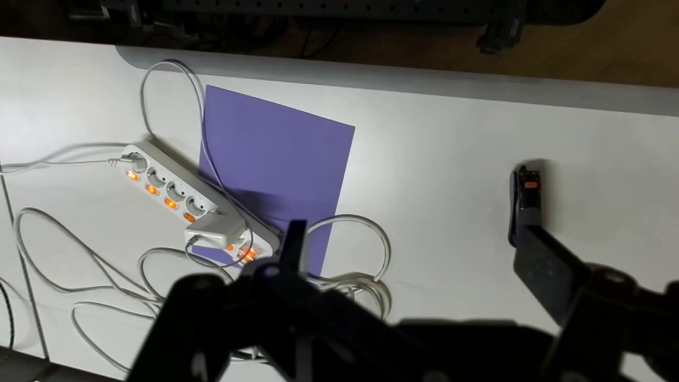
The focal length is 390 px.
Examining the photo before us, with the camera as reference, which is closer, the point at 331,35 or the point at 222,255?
the point at 222,255

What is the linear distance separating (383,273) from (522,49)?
3.243 ft

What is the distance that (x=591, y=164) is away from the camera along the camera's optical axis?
1.810 feet

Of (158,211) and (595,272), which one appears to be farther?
(158,211)

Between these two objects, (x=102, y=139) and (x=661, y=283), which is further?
(x=102, y=139)

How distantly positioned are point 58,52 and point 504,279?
86.2 cm

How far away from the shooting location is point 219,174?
0.691 m

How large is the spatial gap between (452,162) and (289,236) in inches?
19.48

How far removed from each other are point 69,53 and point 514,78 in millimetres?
740

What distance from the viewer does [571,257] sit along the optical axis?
5.12 inches

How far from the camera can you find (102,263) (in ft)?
2.729

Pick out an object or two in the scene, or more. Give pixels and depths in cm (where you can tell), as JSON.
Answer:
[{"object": "white charger", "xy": [215, 231], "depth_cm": 60.6}, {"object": "cord", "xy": [201, 117]}, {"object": "purple sheet", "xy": [276, 154], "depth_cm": 65.5}]

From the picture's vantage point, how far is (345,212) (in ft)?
2.173

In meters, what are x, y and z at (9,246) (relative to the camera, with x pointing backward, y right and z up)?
(-0.878, -0.748, -0.122)

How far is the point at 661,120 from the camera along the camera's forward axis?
515mm

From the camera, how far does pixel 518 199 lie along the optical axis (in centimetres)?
54.5

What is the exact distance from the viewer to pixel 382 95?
0.586m

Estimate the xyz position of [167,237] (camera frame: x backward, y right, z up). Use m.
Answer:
(-0.770, -0.345, -0.088)
